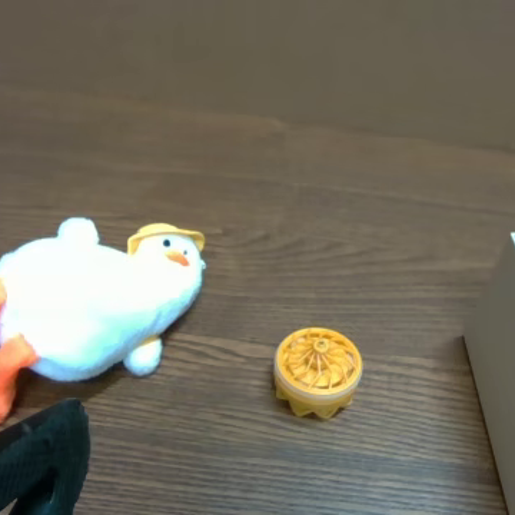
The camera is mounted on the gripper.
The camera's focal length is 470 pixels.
Which half of the picture would contain the duck, right or left, after a flip that keeps the top and bottom edges where they are?
Answer:
right
Would the duck be cut away before the middle if you cropped the photo bit by bit from its right side?
Answer:
no
